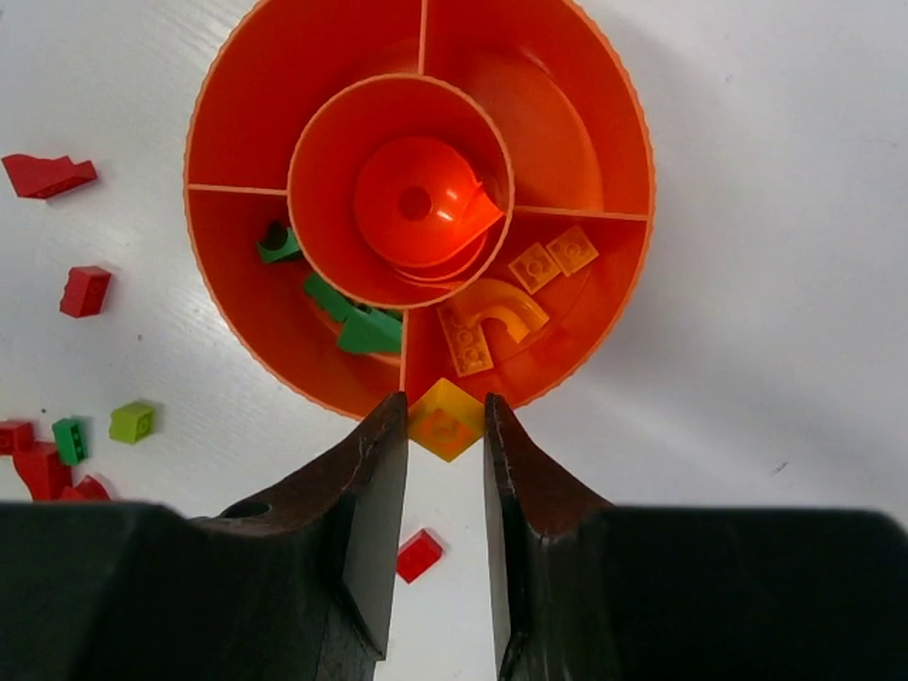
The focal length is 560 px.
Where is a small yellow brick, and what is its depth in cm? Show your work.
Location: (446, 423)
Endpoints: (417, 400), (476, 442)
Size in the image = sqrt((476 - 417)^2 + (442 - 400)^2) = 72 px
Real size ≈ 2.0 cm
Depth = focal length * real size / size in the image = 560 * 2.0 / 72 = 15.6 cm
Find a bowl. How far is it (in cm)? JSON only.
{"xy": [284, 85], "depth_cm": 20.0}
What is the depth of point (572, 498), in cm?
7.9
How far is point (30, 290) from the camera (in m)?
0.285
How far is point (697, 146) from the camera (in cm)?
25.4
